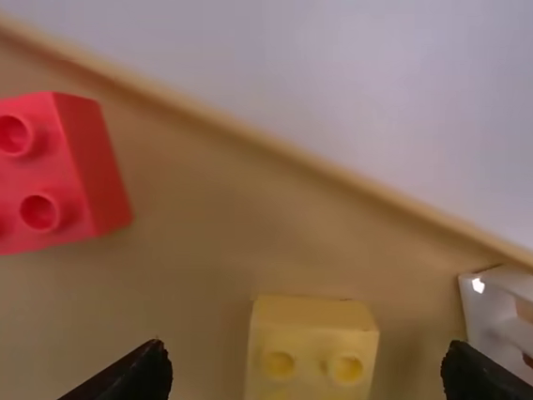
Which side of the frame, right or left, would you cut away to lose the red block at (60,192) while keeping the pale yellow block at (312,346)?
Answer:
left
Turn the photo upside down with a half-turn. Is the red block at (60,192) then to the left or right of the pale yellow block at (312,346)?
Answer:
right
